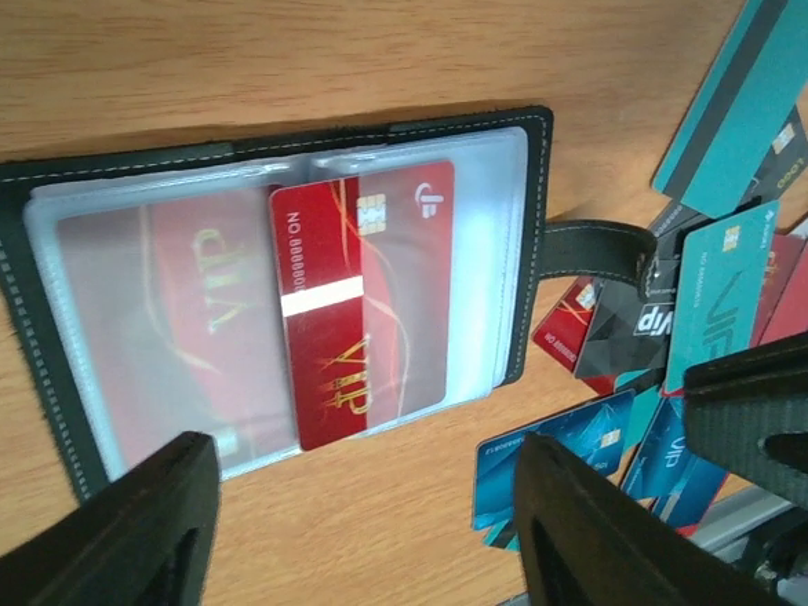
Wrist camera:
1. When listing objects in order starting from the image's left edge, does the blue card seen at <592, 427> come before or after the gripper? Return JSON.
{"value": "after"}
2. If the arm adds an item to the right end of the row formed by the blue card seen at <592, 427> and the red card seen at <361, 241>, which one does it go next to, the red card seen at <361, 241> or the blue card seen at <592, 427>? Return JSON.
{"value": "the blue card"}
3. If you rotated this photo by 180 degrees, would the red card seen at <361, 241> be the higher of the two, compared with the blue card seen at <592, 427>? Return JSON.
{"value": "no"}
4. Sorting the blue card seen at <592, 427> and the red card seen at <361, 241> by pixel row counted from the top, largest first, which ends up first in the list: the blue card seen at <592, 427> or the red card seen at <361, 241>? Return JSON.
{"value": "the blue card"}
